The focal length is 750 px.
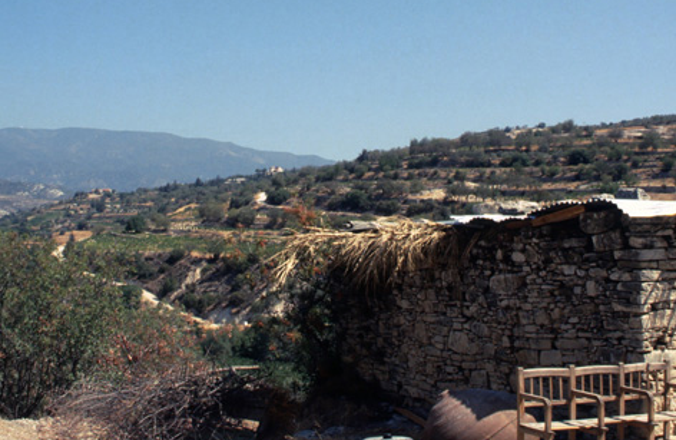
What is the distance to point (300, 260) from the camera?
1099 cm

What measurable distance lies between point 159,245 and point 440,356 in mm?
29300

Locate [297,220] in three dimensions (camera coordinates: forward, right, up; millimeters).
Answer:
(15409, -839, -2)

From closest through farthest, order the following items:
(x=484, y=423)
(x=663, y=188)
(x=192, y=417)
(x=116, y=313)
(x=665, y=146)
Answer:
(x=484, y=423), (x=192, y=417), (x=116, y=313), (x=663, y=188), (x=665, y=146)

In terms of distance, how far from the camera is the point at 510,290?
9.04 m

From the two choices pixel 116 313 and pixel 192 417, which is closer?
pixel 192 417

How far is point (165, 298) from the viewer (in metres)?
29.4

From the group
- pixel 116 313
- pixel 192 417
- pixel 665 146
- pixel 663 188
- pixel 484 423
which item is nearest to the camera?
pixel 484 423

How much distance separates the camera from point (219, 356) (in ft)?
59.1

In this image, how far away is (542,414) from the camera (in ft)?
27.1

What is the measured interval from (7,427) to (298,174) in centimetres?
4593

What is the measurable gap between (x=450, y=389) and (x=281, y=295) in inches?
143

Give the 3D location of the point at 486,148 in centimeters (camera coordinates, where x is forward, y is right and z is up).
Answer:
(4609, 902, 435)

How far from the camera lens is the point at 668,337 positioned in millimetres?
7972

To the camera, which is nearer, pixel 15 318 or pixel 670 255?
pixel 670 255

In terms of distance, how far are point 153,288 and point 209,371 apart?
2081 centimetres

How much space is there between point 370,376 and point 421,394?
125cm

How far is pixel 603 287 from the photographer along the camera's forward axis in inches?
318

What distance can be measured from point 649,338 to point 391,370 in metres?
4.10

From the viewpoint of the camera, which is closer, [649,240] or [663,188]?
[649,240]

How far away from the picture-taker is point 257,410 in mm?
11663

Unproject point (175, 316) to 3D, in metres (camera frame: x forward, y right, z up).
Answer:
(15.46, -3.37, -1.99)

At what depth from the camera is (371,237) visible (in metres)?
10.5
